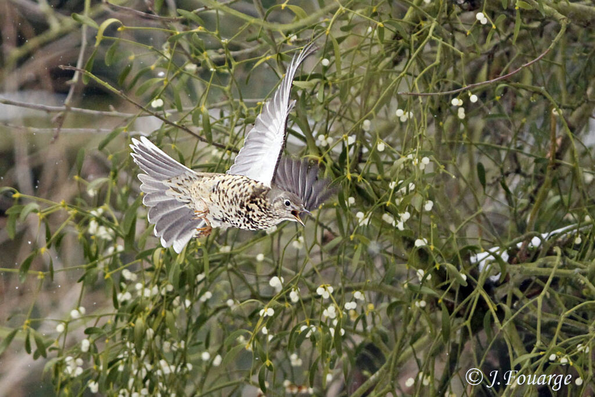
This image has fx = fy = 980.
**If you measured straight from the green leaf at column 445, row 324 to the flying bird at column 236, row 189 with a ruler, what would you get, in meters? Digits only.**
0.376

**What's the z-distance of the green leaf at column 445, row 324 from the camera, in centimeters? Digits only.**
123.4

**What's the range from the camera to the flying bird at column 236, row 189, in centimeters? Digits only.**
100.9

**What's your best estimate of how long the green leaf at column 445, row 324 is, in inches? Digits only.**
2.1

